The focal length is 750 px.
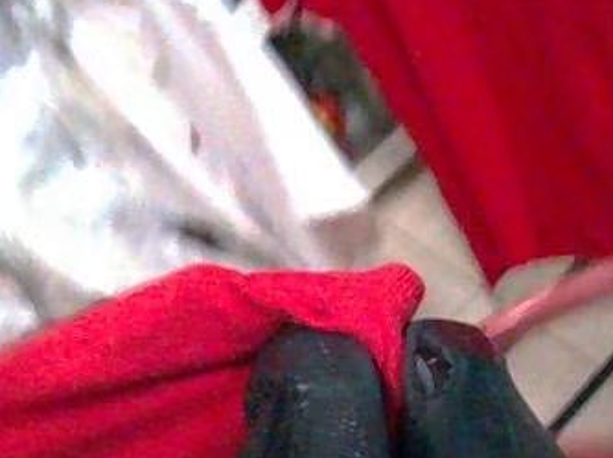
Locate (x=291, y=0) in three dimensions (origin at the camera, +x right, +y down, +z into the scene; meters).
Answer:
(-0.014, -0.215, 0.726)

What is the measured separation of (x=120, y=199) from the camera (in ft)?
1.712

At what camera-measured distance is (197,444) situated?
10.7 centimetres

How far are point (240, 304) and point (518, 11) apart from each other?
68.1 centimetres

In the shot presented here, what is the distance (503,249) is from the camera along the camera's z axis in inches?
33.64

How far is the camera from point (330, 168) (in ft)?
1.477

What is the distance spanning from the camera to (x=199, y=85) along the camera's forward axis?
0.498m

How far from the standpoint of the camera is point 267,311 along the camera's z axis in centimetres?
9.0

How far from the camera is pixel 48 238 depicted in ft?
1.419

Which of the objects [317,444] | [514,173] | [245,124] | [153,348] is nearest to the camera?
[317,444]

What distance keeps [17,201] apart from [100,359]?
1.166ft

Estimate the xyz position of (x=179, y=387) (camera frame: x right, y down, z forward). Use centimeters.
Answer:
(-1.7, 2.2, 10.2)

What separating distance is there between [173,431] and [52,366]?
0.019 m

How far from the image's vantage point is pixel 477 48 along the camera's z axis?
2.397 feet

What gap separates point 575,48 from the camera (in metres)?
0.719

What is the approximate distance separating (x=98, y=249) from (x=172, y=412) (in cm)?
37.2

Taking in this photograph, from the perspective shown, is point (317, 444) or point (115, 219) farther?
point (115, 219)

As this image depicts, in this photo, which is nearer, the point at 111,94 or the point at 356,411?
the point at 356,411

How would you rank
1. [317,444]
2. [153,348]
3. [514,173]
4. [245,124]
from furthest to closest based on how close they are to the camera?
[514,173]
[245,124]
[153,348]
[317,444]

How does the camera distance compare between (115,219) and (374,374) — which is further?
(115,219)

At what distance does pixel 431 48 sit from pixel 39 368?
67.1 cm

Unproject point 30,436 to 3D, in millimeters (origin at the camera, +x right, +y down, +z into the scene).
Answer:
(-40, 31, 108)
